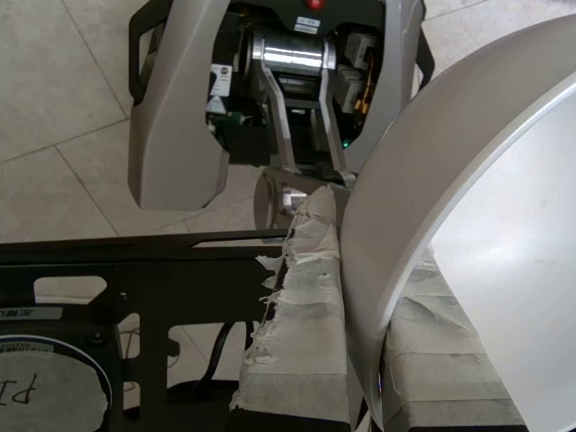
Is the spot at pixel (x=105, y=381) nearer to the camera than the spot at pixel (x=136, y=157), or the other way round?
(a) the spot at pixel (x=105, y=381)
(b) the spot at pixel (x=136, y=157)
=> a
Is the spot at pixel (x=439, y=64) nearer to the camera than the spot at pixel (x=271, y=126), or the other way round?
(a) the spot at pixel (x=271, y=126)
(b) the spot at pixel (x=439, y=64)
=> a
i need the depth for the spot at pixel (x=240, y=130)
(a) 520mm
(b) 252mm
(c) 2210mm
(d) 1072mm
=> d
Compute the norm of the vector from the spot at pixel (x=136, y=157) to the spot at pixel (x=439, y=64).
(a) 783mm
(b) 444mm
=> a
